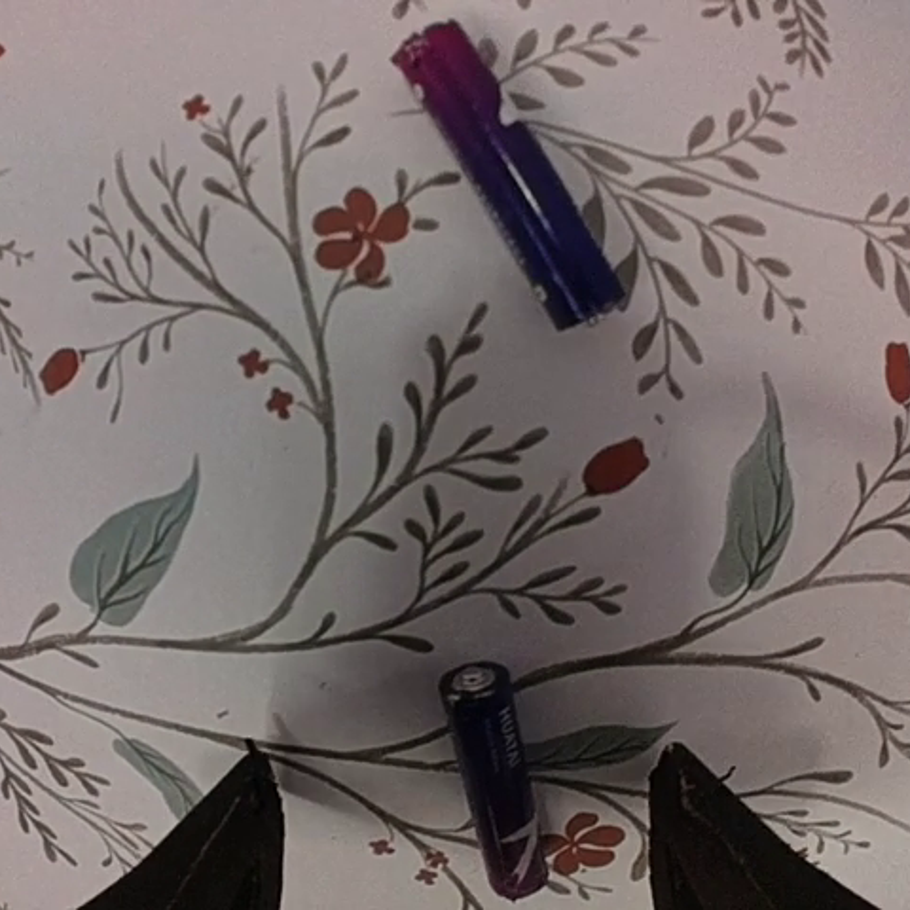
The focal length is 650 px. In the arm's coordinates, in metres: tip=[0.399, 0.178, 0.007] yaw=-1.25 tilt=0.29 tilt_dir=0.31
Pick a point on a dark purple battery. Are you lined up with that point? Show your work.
Dark purple battery: at (476, 691)
Spot straight below the gripper: (464, 781)
Offset right in the picture ≈ 0.002 m
Offset up in the picture ≈ 0.021 m
Picture right, in the arm's axes = (cos(yaw), sin(yaw)) = (cos(-1.25), sin(-1.25)) = (0.315, -0.949)
Picture up, in the arm's axes = (-sin(yaw), cos(yaw)) = (0.949, 0.315)
Move = offset right × picture right + offset up × picture up = 0.002 × (0.315, -0.949) + 0.021 × (0.949, 0.315) = (0.021, 0.005) m
Target = tip + move = (0.399, 0.178) + (0.021, 0.005) = (0.420, 0.183) m
Length of the move = √(0.021² + 0.005²) = 0.022 m
Lined up (within 0.02 m)? 0.022 ≥ 0.02, so no
